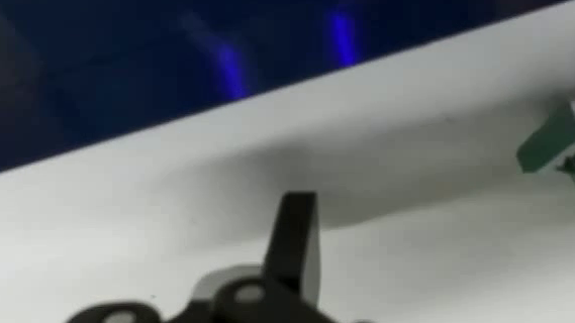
The surface at (7, 244) and the surface at (552, 250): distance?
Answer: Approx. 136 millimeters
Could you estimate how far the surface at (7, 244) is from the camera?
Answer: Approx. 165 millimeters
Quick one: depth of the surface at (552, 250)?
Answer: Approx. 198 millimeters
The surface at (344, 229) is how far from the surface at (273, 118)?
Answer: Approx. 45 millimeters
I need the depth offset of the surface at (508, 282) relative to the surface at (74, 159), please.
Answer: Approx. 64 millimeters
